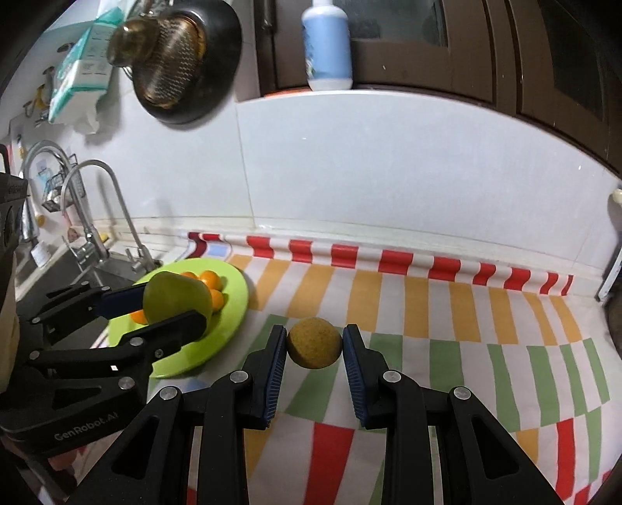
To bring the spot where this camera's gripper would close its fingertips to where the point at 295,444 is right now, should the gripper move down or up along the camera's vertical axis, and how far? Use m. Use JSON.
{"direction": "down", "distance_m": 0.114}

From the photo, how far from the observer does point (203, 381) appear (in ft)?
0.694

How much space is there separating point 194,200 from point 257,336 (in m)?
0.280

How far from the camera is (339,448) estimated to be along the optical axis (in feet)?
0.516

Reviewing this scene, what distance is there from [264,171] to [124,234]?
0.477 meters

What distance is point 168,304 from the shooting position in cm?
11.8

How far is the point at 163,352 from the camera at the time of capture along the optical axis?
0.312ft

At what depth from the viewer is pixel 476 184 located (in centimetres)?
24.3

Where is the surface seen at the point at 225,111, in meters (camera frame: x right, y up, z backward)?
(-0.127, 0.221, -0.271)

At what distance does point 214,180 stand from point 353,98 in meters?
0.247

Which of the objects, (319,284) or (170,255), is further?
(170,255)

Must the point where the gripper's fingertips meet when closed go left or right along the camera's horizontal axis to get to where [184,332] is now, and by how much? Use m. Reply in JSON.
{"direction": "left", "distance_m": 0.072}

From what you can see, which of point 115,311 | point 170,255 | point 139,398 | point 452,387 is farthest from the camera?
point 170,255

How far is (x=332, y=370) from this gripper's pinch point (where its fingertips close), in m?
0.115

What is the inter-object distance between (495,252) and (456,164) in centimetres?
14.7

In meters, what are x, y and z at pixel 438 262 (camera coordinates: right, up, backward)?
(0.168, 0.007, -0.294)

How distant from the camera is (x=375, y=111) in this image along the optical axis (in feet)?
0.757

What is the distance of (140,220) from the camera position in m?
0.457

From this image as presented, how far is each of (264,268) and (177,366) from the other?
19.7cm

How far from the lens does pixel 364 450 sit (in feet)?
0.502

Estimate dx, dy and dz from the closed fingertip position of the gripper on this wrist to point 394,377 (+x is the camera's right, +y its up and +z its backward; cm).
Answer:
(2.7, -0.3, 5.3)

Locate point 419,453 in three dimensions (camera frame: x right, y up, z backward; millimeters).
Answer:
(27, -47, -42)

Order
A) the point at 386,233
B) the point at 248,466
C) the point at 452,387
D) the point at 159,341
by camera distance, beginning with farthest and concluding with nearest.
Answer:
1. the point at 386,233
2. the point at 452,387
3. the point at 248,466
4. the point at 159,341

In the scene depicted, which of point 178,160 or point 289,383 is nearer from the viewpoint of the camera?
point 289,383

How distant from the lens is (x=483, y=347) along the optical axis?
0.217 metres

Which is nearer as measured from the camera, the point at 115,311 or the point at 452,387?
the point at 115,311

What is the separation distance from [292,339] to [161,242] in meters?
0.484
